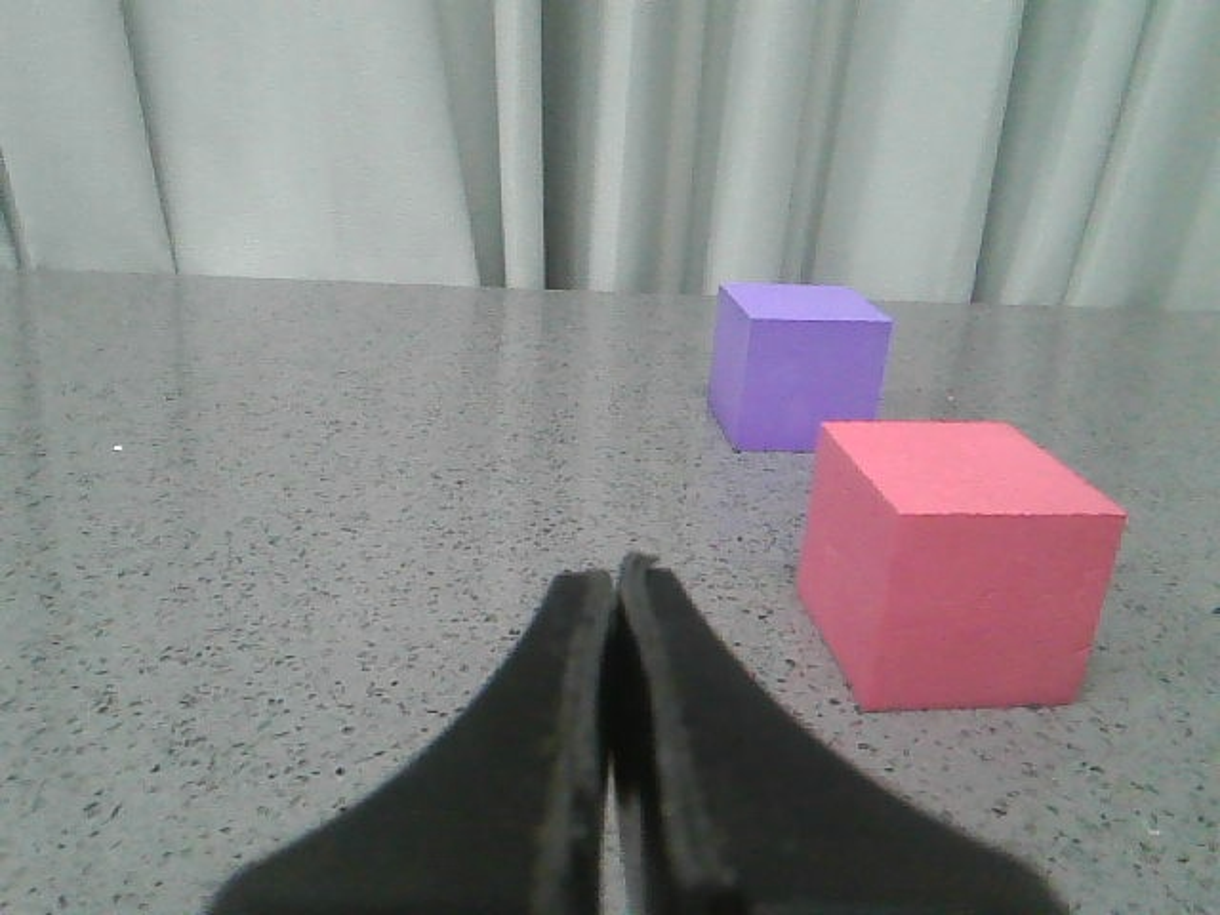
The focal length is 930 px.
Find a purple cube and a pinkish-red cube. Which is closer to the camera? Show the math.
Purple cube: at (797, 351), depth ≈ 38.7 cm
Pinkish-red cube: at (959, 553), depth ≈ 23.3 cm
Compare the depths: 23.3 < 38.7
Closer to the camera: pinkish-red cube
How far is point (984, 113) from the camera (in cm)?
62.3
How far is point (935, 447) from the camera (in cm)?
26.6
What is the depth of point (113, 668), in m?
0.248
